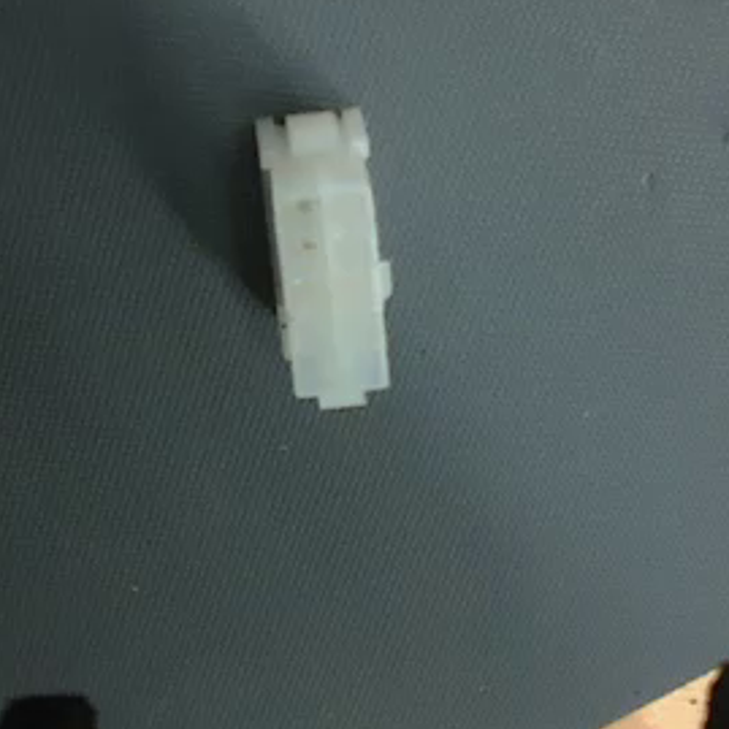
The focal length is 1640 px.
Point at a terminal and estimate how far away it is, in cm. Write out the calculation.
Pixel: (323, 258)
Opposite edges: (312, 113), (348, 406)
Span in pixels = √((348 − 312)² + (406 − 113)²) = 295 px
Actual span ≈ 3.0 cm
Distance from the camera = focal length × actual span / span in pixels = 1640 × 3.0 / 295 = 16.7 cm
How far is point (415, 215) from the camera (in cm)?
18.3
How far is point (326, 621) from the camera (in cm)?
20.3
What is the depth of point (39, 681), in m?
0.205
